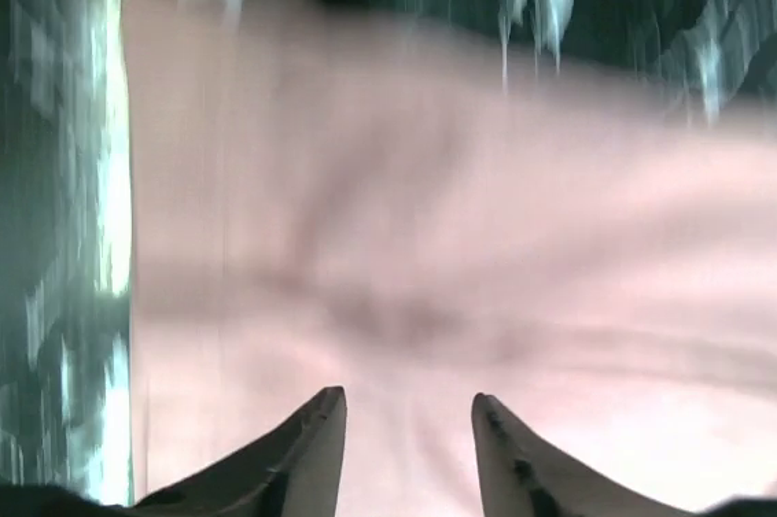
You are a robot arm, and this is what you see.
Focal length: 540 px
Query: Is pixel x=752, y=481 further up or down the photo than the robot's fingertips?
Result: down
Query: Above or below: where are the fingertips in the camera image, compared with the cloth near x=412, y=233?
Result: below
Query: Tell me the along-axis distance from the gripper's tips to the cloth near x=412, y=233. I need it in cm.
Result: 5.8 cm
